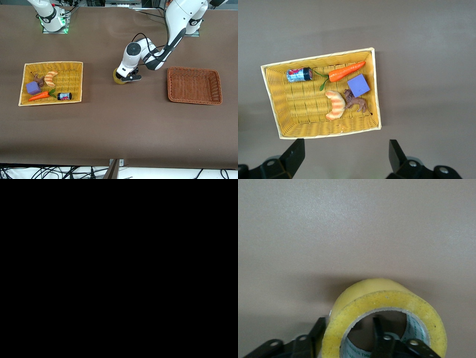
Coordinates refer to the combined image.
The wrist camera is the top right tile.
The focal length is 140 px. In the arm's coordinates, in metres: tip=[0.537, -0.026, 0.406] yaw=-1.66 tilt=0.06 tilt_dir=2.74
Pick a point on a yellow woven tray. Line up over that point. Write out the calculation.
Yellow woven tray: at (321, 132)
Going straight down, the gripper lands at: (355, 90)
Offset right in the image ≈ -0.130 m
Offset up in the image ≈ -0.164 m
Image right, in the arm's axes = (cos(yaw), sin(yaw)) = (cos(-1.66), sin(-1.66)) = (-0.089, -0.996)
Image up, in the arm's axes = (-sin(yaw), cos(yaw)) = (0.996, -0.089)
Move = offset right * image right + offset up * image up = -0.130 * (-0.089, -0.996) + (-0.164) * (0.996, -0.089) = (-0.152, 0.144) m
Goal = tip + move = (0.537, -0.026) + (-0.152, 0.144) = (0.385, 0.118) m
Distance to move = sqrt((-0.152)^2 + 0.144^2) = 0.209 m
Already lined up (within 0.02 m)? 0.209 >= 0.02, so no
